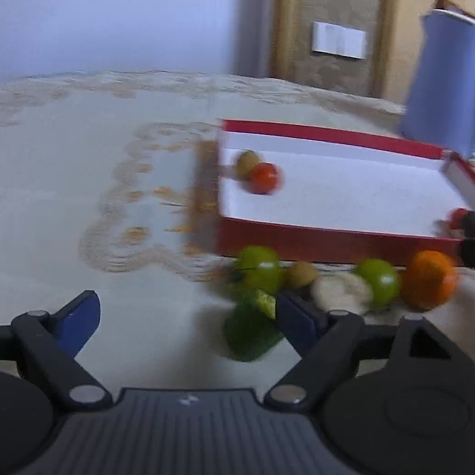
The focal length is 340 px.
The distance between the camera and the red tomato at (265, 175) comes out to thirty centimetres.
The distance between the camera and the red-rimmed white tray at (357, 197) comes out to thirty-one centimetres.
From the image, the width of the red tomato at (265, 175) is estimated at three centimetres.
